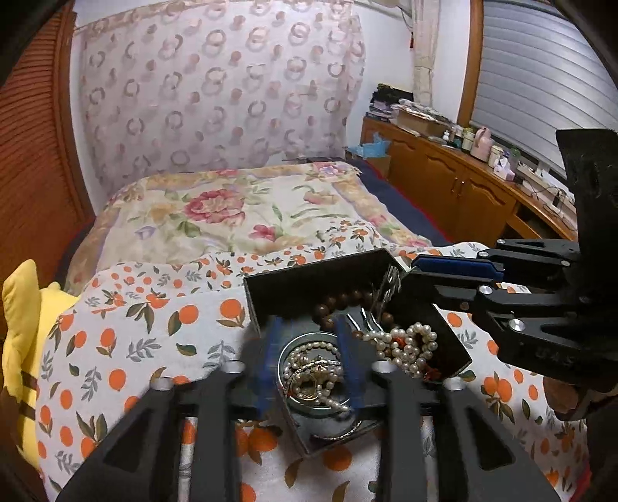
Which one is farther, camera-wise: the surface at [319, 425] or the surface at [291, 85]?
It's the surface at [291, 85].
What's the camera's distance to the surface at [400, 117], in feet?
I'd say 4.9 ft.
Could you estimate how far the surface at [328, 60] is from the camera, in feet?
4.5 ft.
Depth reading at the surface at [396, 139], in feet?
About 5.2 ft.
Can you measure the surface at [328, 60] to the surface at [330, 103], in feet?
My estimate is 1.3 ft.
